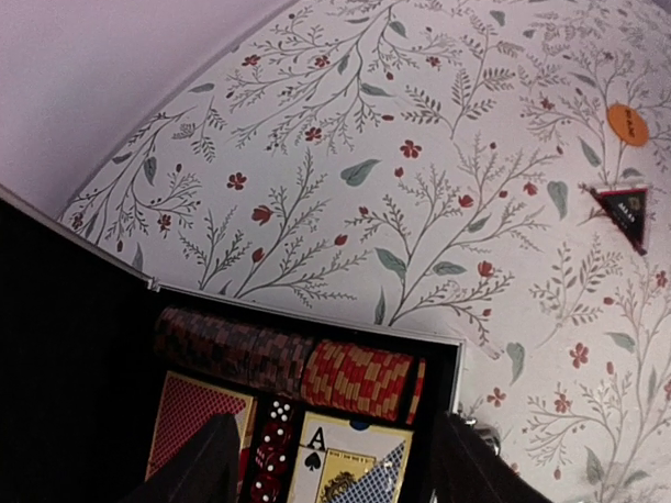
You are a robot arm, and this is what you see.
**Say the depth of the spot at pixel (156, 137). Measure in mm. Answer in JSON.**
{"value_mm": 325}

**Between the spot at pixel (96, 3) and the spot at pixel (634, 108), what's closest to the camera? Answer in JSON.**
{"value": "spot at pixel (96, 3)"}

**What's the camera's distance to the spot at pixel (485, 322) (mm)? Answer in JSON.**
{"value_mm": 235}

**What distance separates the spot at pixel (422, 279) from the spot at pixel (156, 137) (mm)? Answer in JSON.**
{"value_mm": 277}

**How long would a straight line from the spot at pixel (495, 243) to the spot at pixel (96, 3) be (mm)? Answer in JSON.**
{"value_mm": 381}

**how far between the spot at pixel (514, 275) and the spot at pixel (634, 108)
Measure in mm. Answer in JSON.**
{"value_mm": 239}

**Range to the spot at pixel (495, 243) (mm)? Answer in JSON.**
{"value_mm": 252}

